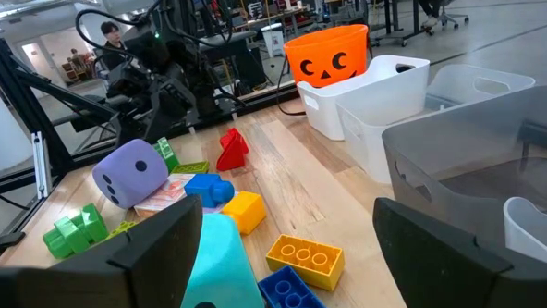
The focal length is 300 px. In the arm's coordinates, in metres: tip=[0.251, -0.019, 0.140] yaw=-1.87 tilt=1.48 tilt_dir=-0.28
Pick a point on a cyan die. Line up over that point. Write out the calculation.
Cyan die: pixel (219, 265)
Going straight down, the gripper lands: below the image
Gap right in the image ≈ -0.060 m
Gap up in the image ≈ 0.059 m
Image right, in the arm's axes = (cos(yaw), sin(yaw)) = (cos(-1.87), sin(-1.87)) = (-0.295, -0.956)
Image up, in the arm's axes = (-sin(yaw), cos(yaw)) = (0.956, -0.295)
Move = gap right · image right + gap up · image up = -0.060 · (-0.295, -0.956) + 0.059 · (0.956, -0.295) = (0.074, 0.040) m
Target = tip + move = (0.251, -0.019) + (0.074, 0.040) = (0.325, 0.021) m
Distance to move = √(0.074² + 0.040²) = 0.084 m
Lined up to begin with (within 0.02 m)? 0.084 ≥ 0.02, so no
